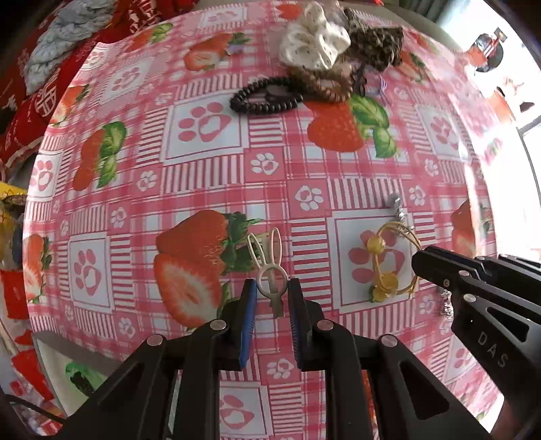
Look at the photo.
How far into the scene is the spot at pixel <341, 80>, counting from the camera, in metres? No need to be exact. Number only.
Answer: 0.15
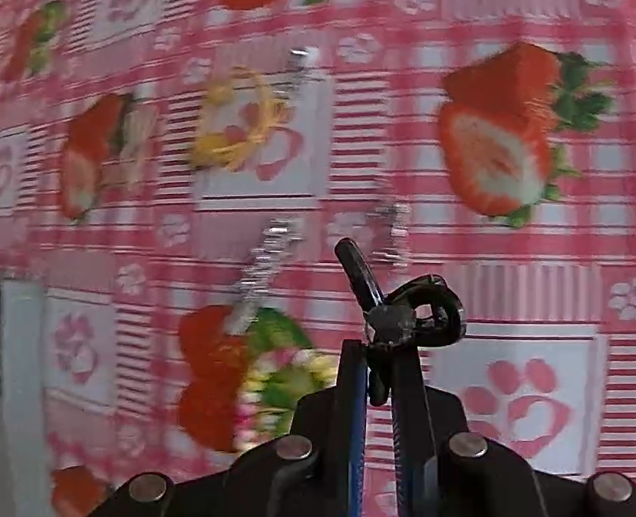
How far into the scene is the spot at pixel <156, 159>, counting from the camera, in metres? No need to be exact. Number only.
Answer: 0.26
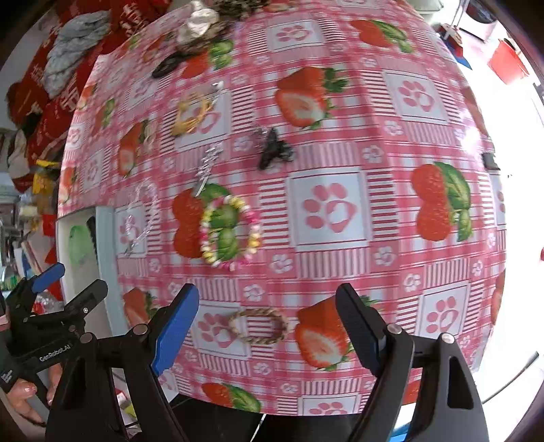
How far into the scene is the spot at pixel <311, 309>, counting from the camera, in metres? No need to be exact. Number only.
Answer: 0.19
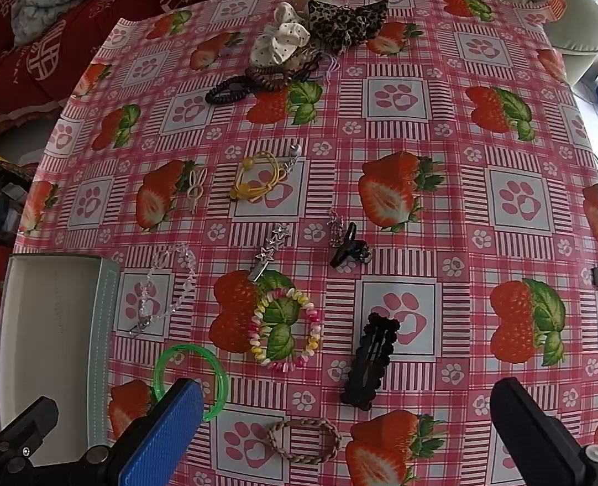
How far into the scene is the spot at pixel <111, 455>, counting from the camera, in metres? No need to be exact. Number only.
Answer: 0.07
